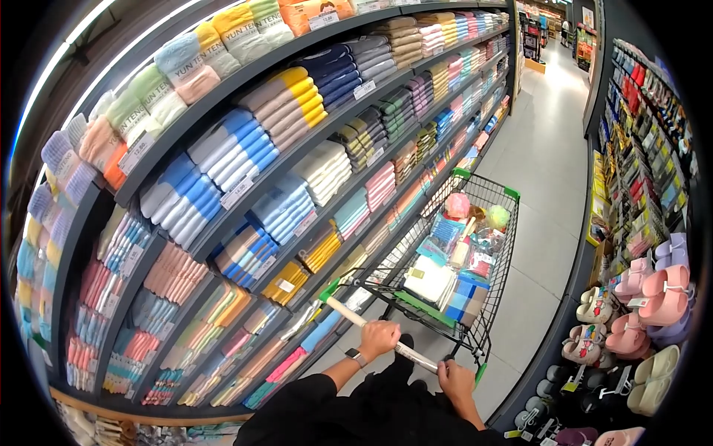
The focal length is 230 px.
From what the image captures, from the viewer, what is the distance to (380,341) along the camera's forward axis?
0.529 m

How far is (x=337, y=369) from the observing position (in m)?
0.481

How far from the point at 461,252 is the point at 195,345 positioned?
1.247m

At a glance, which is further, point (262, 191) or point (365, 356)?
point (262, 191)

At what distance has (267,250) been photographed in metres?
0.741

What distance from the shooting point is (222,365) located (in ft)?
2.906

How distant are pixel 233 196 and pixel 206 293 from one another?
1.117 ft

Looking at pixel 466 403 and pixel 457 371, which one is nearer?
pixel 466 403

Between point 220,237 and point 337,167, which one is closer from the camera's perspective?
point 220,237

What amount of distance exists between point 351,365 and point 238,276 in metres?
0.479

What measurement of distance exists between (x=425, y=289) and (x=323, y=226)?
21.90 inches

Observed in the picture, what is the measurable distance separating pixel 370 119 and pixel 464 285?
0.794m

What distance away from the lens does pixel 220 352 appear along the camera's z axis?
2.695ft

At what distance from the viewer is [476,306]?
2.777 feet

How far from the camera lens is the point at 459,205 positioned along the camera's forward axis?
3.471 feet

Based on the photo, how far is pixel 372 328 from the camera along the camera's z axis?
1.873 feet

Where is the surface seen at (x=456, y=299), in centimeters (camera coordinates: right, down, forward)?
(44.3, 29.6, 89.3)

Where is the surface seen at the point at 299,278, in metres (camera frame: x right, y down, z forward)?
(-0.244, 0.209, 0.981)

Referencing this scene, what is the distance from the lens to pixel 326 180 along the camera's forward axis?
2.620ft

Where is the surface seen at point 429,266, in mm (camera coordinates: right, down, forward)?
(357, 168, 1046)

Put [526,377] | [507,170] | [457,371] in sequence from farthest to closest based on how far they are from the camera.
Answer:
1. [507,170]
2. [526,377]
3. [457,371]

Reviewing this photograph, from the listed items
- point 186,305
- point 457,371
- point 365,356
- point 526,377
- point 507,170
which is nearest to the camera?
point 457,371

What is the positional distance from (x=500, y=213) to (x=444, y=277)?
0.437 m
